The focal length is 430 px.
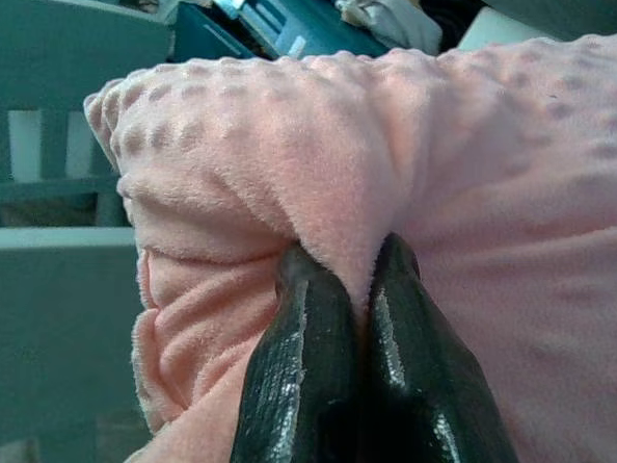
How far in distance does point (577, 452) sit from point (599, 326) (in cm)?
2.9

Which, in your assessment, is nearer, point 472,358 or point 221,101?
point 472,358

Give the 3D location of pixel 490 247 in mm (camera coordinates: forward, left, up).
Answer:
(108, -48, -4)

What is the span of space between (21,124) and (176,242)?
2.560 ft

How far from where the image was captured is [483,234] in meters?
0.109

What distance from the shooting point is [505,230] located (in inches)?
4.29

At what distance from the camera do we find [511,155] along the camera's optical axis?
122mm

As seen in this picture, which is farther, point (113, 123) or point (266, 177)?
point (113, 123)

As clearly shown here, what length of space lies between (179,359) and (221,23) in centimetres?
86.3

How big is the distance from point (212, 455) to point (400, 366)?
3.5 cm

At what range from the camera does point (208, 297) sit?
11.5 centimetres

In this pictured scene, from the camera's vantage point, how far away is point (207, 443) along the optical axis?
71 mm

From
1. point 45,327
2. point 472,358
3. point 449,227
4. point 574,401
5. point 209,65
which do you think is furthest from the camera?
point 45,327

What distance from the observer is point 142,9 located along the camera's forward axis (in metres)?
1.224

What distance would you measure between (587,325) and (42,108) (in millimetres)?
841

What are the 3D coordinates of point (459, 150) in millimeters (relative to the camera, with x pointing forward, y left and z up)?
(116, -42, 23)

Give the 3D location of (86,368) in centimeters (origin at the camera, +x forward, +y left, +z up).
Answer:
(34.5, 18.1, -11.2)

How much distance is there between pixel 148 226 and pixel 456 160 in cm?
9.4

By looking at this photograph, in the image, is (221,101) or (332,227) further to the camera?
(221,101)

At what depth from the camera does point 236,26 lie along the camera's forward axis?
0.813 meters

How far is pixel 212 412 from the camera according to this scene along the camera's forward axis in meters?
0.075

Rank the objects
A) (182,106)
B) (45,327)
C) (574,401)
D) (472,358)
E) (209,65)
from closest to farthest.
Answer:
(472,358)
(574,401)
(182,106)
(209,65)
(45,327)

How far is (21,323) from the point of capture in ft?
0.963
